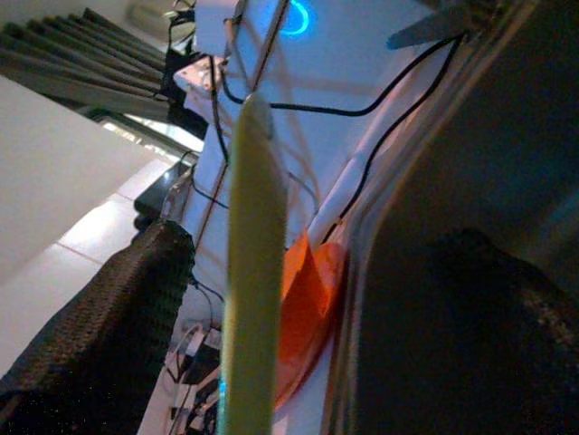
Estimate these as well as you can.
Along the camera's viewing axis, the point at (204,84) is 0.485 m out.
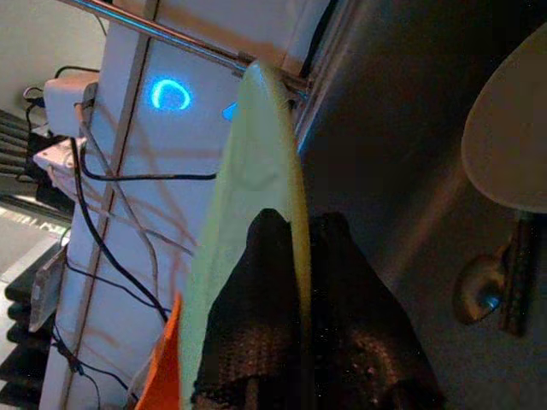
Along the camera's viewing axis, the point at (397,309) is 0.063 m out.
